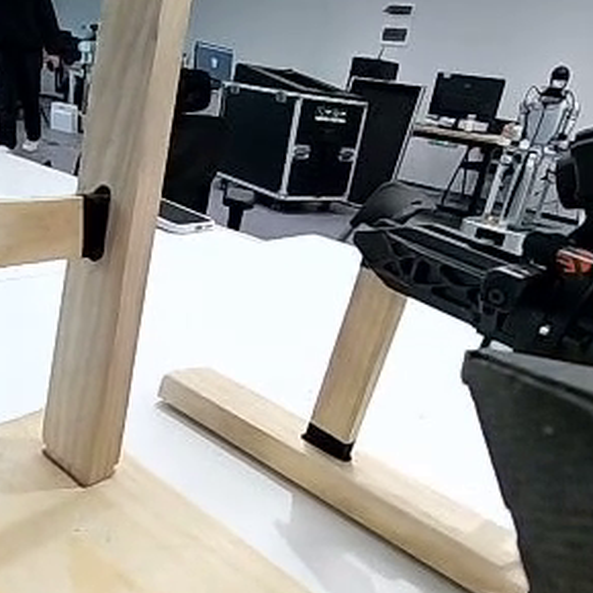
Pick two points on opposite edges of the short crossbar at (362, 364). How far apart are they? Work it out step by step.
Actual size: about 2.5 cm
Edge pixels: (332, 354), (380, 370)
Size in the image = sqrt((380 - 332)^2 + (370 - 354)^2) = 51 px
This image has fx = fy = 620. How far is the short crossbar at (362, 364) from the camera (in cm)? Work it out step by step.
Distance = focal length * actual size / size in the image = 620 * 2.5 / 51 = 30.4 cm
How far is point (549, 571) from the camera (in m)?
0.07
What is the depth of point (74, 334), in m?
0.27
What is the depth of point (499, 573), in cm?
26.4
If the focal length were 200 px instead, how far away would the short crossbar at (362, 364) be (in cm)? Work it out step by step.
Distance = focal length * actual size / size in the image = 200 * 2.5 / 51 = 9.8 cm
